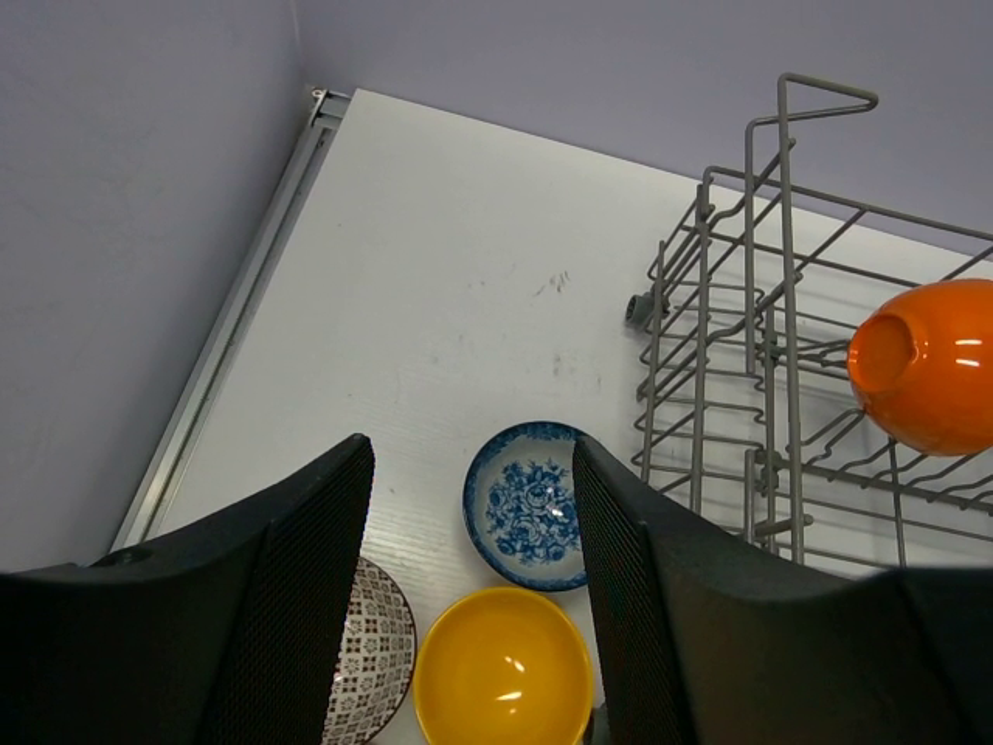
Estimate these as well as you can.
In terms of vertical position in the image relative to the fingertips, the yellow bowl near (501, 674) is further down.
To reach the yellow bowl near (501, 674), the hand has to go right.
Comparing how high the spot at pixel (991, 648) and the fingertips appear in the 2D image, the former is lower.
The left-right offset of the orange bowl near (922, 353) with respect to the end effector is 258 millimeters right.
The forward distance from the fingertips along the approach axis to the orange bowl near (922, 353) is 160 millimeters.
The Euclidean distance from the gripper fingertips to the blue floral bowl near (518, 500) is 330 millimeters.
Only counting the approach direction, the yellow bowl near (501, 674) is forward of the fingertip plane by 22 millimeters.
